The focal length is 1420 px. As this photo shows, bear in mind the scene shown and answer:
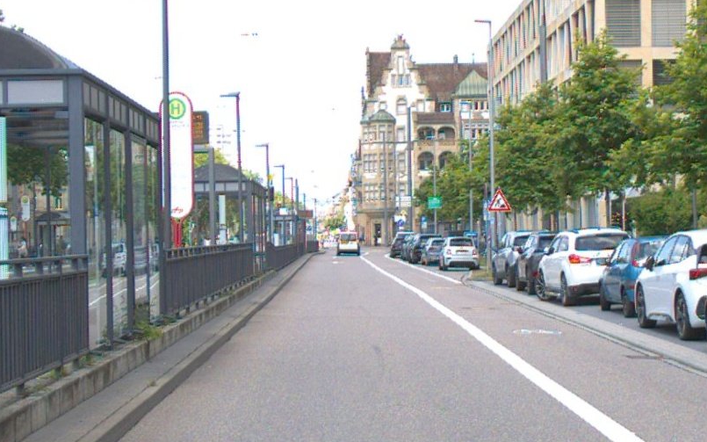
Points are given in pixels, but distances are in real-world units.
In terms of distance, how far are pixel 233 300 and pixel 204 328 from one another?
6.31 m

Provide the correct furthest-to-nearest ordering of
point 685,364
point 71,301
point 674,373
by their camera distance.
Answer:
point 685,364 > point 674,373 > point 71,301

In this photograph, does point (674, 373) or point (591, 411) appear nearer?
point (591, 411)

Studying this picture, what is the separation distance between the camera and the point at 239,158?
36525mm

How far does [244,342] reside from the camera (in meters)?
20.6

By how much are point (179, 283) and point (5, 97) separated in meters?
7.25

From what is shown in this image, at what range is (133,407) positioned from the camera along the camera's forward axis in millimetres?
11849

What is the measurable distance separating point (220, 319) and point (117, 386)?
34.3 ft

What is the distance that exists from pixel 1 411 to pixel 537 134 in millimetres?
42042

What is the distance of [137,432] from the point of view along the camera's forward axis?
37.0 ft

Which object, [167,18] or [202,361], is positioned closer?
[202,361]

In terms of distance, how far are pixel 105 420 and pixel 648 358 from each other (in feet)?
31.4

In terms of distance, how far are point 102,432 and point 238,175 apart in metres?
27.8

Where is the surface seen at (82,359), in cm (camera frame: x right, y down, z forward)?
(-239, 117, 1254)

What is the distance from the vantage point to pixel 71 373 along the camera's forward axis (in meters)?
11.8

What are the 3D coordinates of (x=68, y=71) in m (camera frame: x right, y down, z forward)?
(-2.61, -1.30, 13.04)

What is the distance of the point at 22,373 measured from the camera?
33.4ft

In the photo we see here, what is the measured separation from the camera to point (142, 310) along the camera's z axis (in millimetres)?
15990

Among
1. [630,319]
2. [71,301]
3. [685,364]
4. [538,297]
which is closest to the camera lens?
[71,301]

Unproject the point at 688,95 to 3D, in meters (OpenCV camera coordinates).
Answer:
(8.32, -2.97, 35.11)

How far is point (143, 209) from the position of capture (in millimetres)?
16894

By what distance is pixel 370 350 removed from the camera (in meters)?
19.2

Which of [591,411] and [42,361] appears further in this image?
[591,411]
